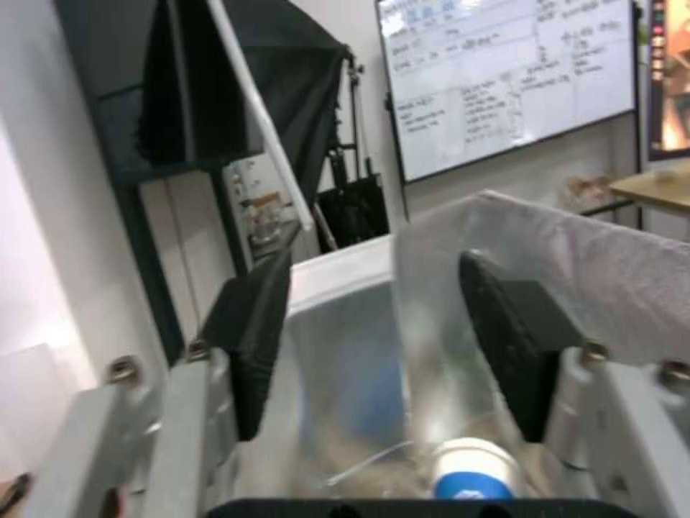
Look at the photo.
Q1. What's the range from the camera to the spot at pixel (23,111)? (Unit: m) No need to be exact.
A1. Roughly 0.67 meters.

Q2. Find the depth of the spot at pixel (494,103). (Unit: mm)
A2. Roughly 2254 millimeters.

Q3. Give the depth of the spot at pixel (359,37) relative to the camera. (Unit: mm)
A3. Roughly 2326 millimeters.

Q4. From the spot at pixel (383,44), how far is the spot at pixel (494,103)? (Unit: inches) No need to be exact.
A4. Roughly 30 inches.

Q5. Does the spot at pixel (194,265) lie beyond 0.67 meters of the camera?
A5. Yes.

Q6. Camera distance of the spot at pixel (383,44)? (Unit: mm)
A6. Roughly 2213 millimeters.

